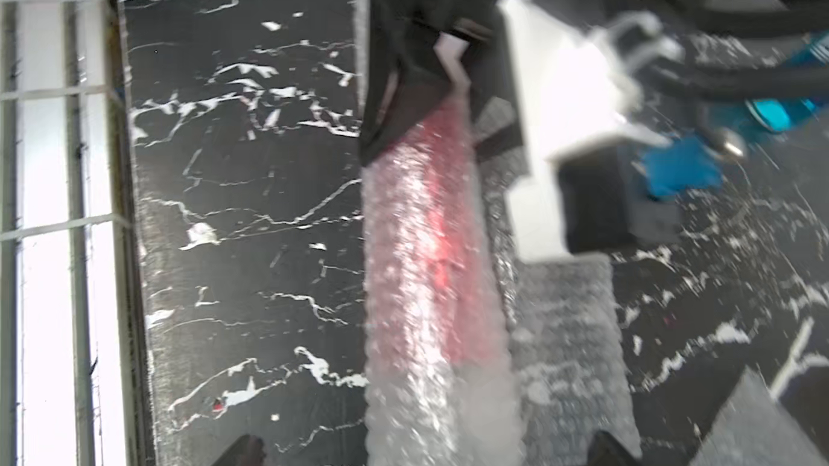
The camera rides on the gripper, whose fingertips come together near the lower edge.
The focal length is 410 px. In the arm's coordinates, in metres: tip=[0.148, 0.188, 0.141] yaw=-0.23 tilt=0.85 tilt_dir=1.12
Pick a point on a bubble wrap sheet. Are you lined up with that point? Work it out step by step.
Bubble wrap sheet: pixel (445, 427)
Going straight down, the gripper lands at: (381, 423)
Offset right in the picture: about 0.024 m
Offset up in the picture: about -0.001 m
Picture right, in the arm's axes = (cos(yaw), sin(yaw)) = (cos(-0.23), sin(-0.23)) = (0.974, -0.228)
Picture up, in the arm's axes = (-sin(yaw), cos(yaw)) = (0.228, 0.974)
Move = offset right * picture right + offset up * picture up = 0.024 * (0.974, -0.228) + (-0.001) * (0.228, 0.974) = (0.023, -0.006) m
Target = tip + move = (0.148, 0.188) + (0.023, -0.006) = (0.171, 0.182) m
Length of the move = sqrt(0.023^2 + (-0.006)^2) = 0.024 m
Lined up (within 0.02 m)? 0.024 >= 0.02, so no
